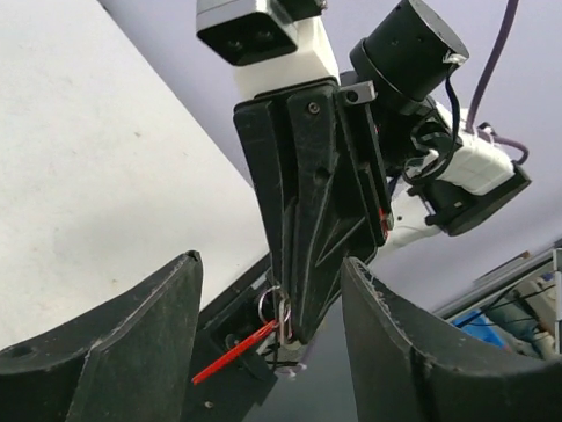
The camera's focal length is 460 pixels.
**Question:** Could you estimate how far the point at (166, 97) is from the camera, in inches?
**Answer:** 37.3 inches

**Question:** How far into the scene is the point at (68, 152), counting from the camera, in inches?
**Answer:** 27.2 inches

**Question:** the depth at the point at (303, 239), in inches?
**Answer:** 8.8 inches

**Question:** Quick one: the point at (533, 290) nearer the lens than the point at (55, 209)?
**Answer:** no

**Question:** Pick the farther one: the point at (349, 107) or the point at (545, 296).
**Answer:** the point at (545, 296)

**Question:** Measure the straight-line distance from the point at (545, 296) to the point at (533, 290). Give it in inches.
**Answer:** 1.4 inches

